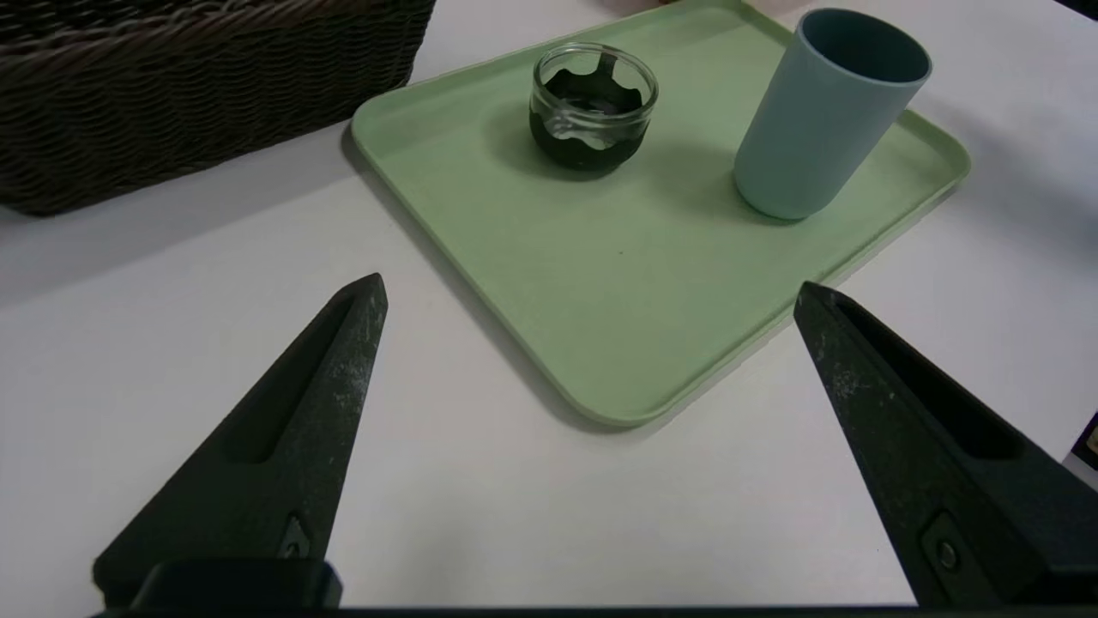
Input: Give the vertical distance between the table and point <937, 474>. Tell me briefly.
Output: It's 6.7 inches up.
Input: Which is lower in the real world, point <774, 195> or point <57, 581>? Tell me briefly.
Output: It's point <57, 581>.
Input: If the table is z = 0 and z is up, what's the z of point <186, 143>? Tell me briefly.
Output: It's 0.9 inches up.
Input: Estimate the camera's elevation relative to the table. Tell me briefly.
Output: The camera is at 9.5 inches.
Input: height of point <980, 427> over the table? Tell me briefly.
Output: Its height is 6.8 inches.
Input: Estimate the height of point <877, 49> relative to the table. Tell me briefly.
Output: It's 3.7 inches up.
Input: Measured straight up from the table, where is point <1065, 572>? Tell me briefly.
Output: It's 7.1 inches up.
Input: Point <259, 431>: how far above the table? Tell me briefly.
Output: Its height is 6.4 inches.
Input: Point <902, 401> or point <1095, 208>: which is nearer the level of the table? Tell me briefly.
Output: It's point <1095, 208>.
